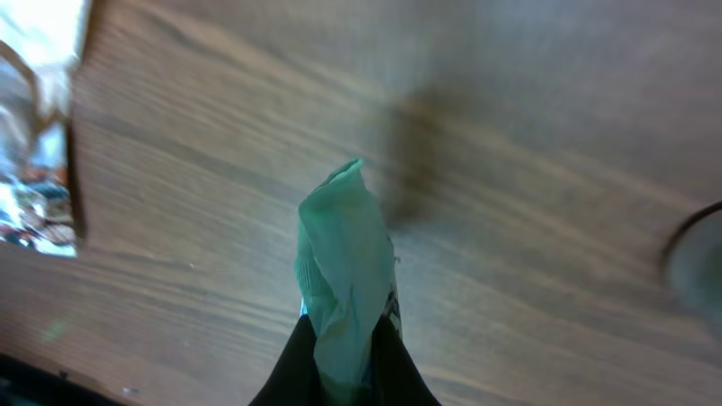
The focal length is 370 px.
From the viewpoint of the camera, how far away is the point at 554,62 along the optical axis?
0.527ft

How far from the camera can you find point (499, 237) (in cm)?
20.0

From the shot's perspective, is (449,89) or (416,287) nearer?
(449,89)

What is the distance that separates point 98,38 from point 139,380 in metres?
0.293

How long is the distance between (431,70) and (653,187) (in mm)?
120

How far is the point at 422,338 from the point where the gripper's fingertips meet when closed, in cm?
16.3

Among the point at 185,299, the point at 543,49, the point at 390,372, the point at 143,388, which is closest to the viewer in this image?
the point at 390,372

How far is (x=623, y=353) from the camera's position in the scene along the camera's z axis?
21.3 centimetres

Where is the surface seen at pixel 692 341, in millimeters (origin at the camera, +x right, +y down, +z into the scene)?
(185, 77, 200)

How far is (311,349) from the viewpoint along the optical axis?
2.80 inches

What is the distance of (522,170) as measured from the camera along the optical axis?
0.183 meters

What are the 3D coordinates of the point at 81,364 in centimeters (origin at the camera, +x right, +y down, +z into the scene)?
(-26.2, 15.5, 34.4)

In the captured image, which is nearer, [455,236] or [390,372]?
[390,372]

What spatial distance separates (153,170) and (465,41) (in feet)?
0.651

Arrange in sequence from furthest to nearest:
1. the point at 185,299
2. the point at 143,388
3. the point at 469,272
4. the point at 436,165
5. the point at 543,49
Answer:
the point at 143,388
the point at 185,299
the point at 469,272
the point at 436,165
the point at 543,49

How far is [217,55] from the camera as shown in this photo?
0.632ft

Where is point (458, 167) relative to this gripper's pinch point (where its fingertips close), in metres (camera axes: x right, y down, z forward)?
(0.052, -0.052, 0.095)

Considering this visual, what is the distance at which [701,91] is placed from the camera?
0.153 metres

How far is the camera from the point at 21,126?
0.693 feet

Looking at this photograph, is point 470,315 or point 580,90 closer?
point 580,90

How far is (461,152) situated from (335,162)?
6.8 centimetres

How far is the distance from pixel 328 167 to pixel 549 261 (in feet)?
0.434

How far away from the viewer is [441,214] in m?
0.203

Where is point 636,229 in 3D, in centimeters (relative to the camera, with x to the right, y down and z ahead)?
(14.1, 1.4, 18.2)

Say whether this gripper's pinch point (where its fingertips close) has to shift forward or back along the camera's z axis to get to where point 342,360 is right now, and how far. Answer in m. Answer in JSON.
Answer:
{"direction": "back", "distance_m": 0.023}

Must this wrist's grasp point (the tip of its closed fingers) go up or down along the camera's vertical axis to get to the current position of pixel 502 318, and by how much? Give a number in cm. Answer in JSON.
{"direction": "down", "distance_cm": 3.6}

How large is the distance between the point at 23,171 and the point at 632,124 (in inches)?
13.07
